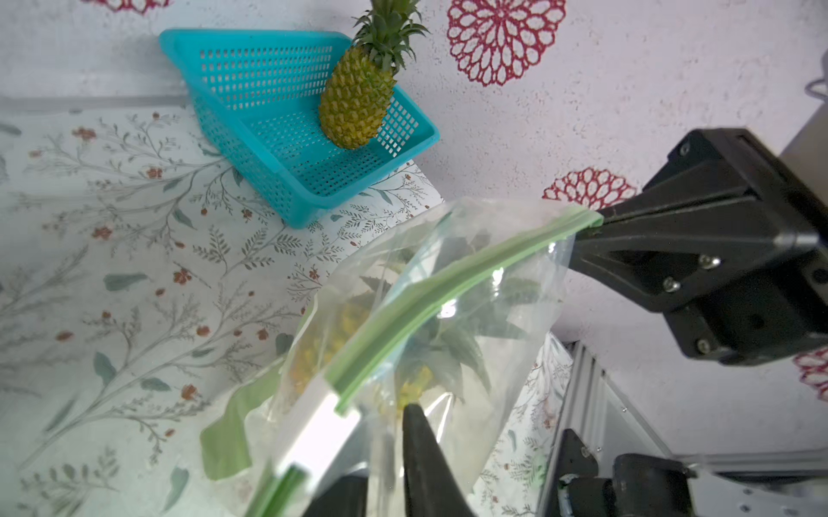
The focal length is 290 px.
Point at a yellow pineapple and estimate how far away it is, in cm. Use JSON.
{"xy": [358, 92], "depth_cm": 46.9}
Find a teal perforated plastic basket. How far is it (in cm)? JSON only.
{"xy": [257, 76], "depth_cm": 44.8}
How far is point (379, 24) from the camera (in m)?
0.422
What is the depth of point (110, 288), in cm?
26.8
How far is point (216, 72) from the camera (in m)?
0.394
